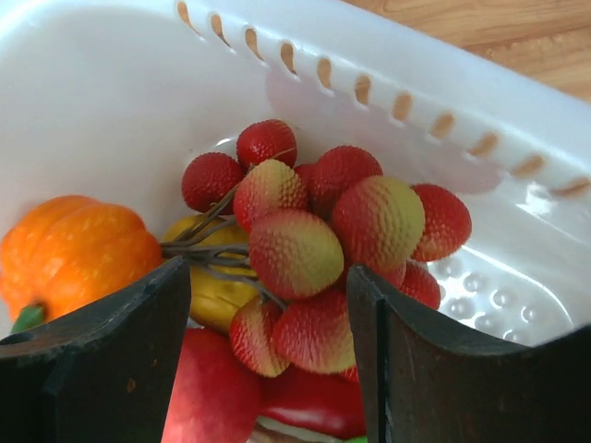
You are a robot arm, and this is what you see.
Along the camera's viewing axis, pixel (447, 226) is 177 mm out.
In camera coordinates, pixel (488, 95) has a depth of 100 mm.
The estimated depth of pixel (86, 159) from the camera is 197 mm.
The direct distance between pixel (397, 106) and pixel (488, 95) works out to 23 mm.
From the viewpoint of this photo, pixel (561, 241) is 226 mm away.
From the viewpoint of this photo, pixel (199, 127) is 224 mm away.
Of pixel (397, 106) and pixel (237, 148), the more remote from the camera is pixel (237, 148).
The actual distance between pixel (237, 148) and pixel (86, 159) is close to 81 mm.
